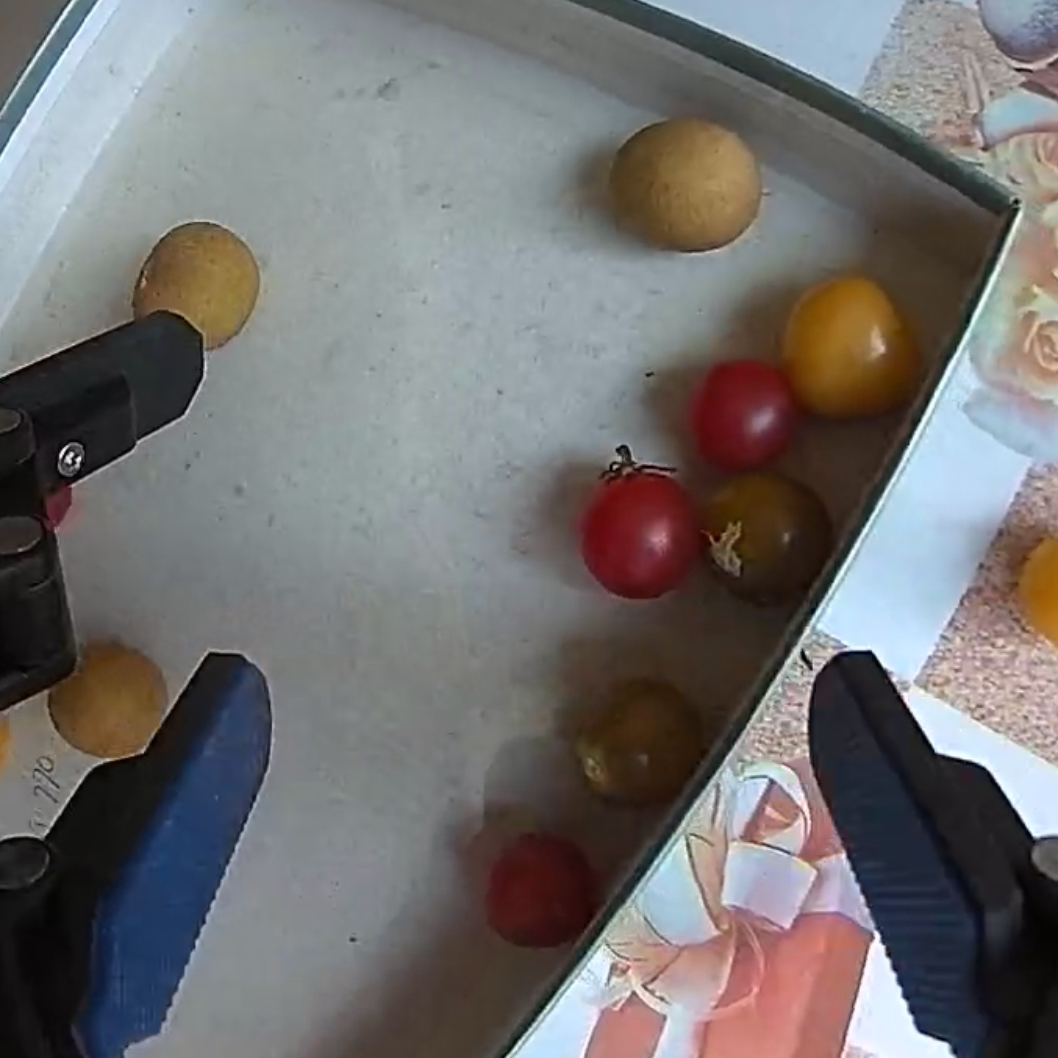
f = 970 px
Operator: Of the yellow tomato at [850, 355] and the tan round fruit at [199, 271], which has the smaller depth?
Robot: The yellow tomato
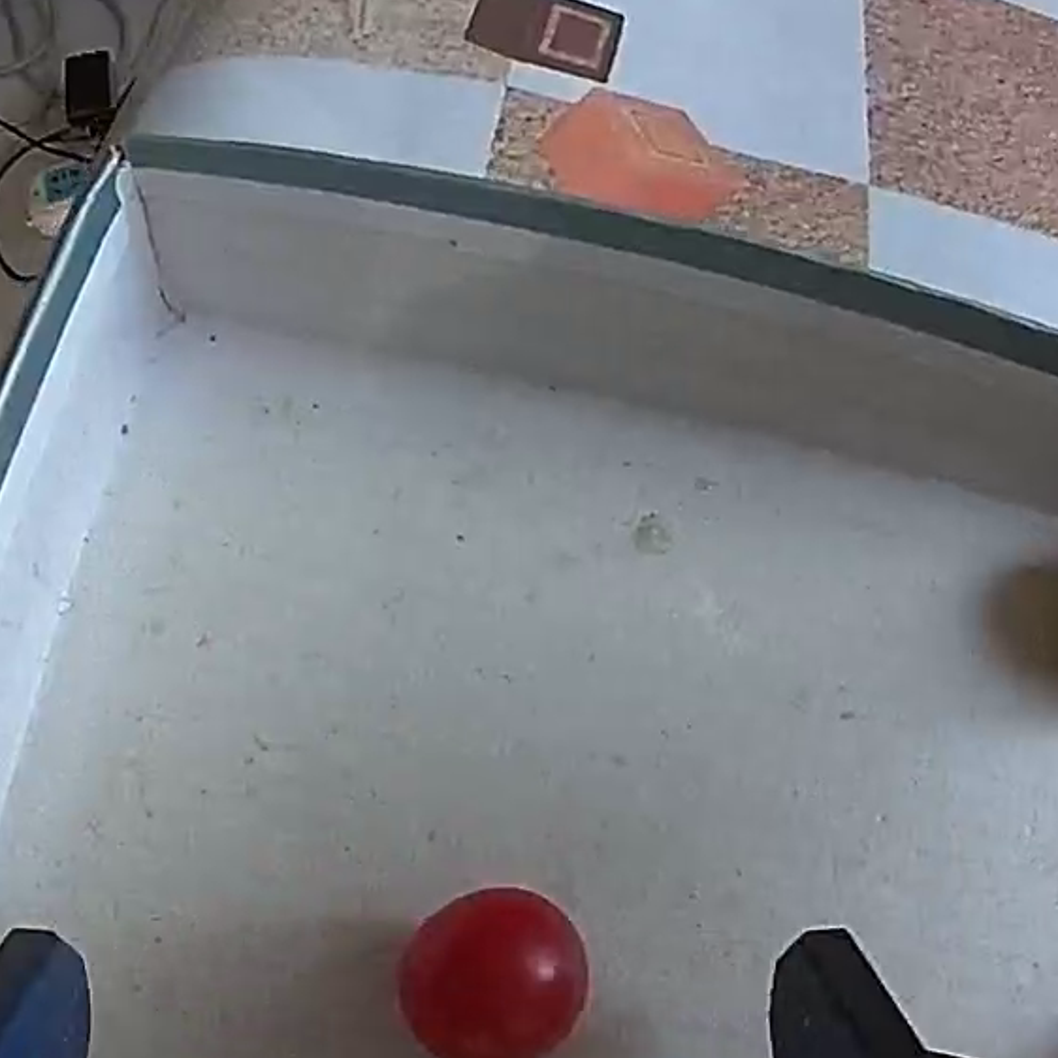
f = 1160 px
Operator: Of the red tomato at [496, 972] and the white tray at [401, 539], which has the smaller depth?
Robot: The red tomato
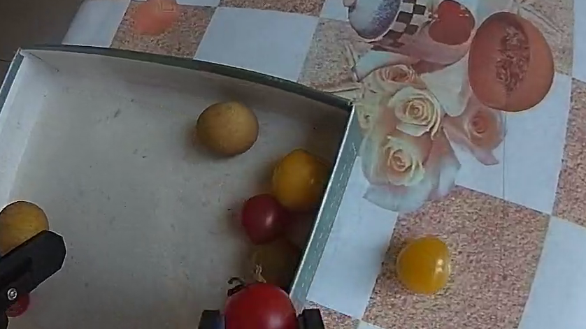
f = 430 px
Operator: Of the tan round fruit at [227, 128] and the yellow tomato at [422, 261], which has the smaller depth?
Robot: The yellow tomato
